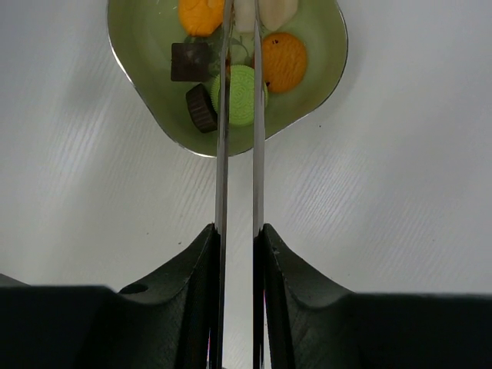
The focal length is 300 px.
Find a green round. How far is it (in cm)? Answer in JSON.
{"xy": [241, 103], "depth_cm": 22.3}
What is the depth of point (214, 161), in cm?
25.1
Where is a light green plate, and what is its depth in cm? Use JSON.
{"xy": [144, 27], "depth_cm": 21.5}
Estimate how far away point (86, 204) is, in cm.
26.1
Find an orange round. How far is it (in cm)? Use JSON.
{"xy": [284, 51], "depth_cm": 21.9}
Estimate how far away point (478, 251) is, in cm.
26.8
